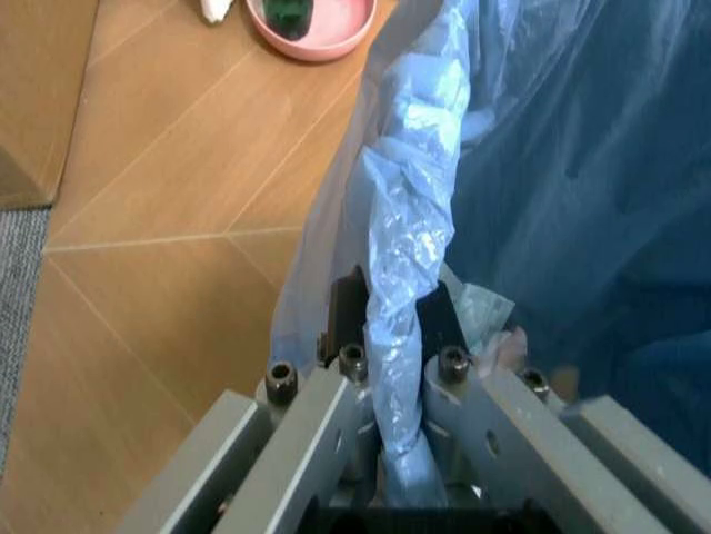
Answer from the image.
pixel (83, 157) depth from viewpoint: 0.44 metres.
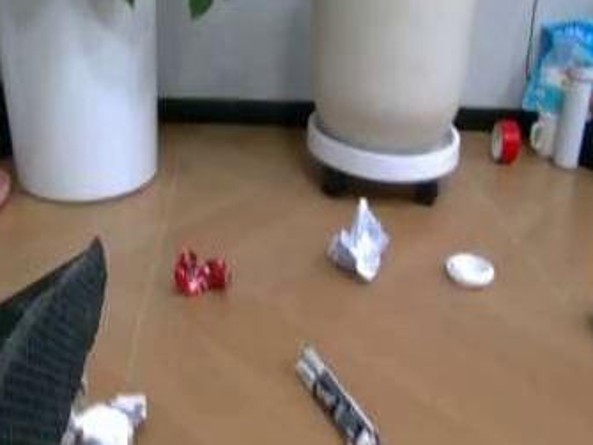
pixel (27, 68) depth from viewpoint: 1.23 metres.
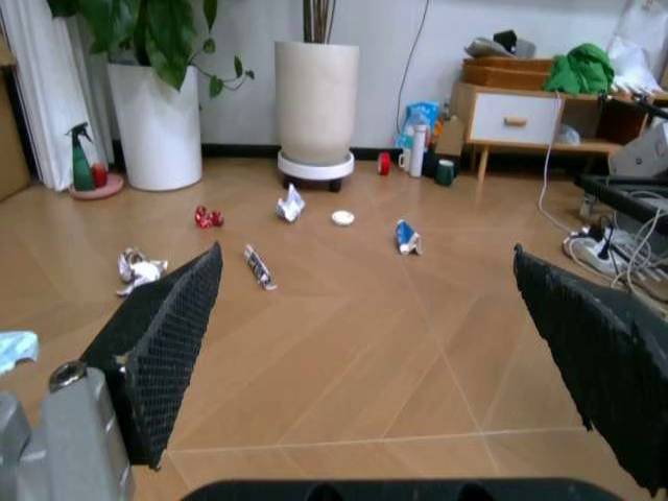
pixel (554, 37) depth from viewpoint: 2.00 metres.
